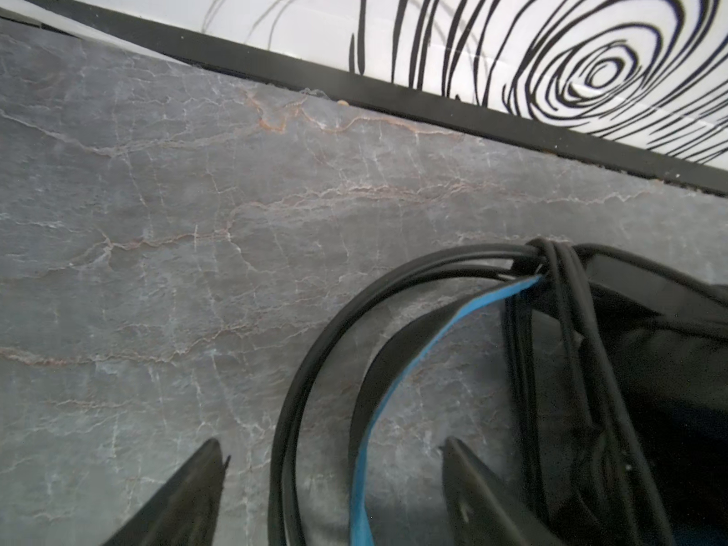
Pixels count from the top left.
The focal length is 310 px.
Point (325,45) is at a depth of 196 mm.
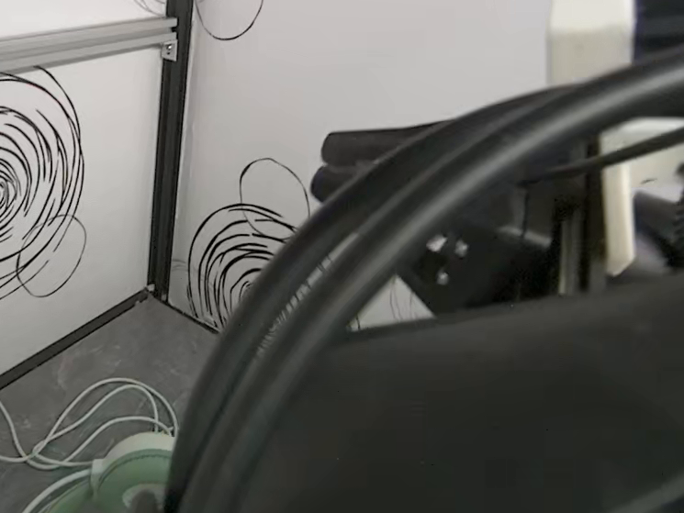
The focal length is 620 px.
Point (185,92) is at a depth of 908 mm.
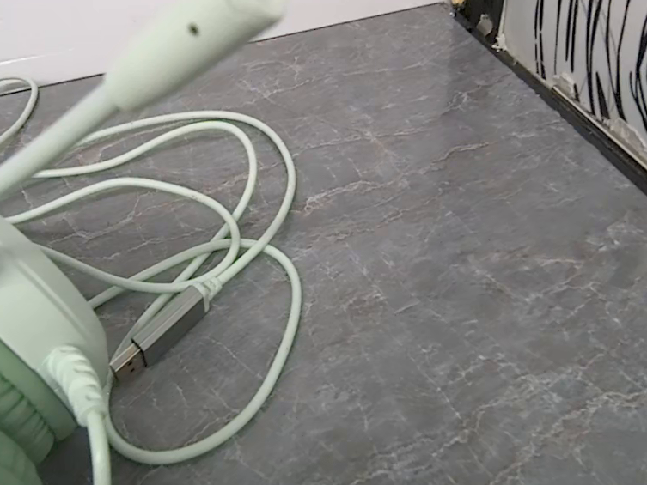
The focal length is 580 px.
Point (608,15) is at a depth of 384 mm.
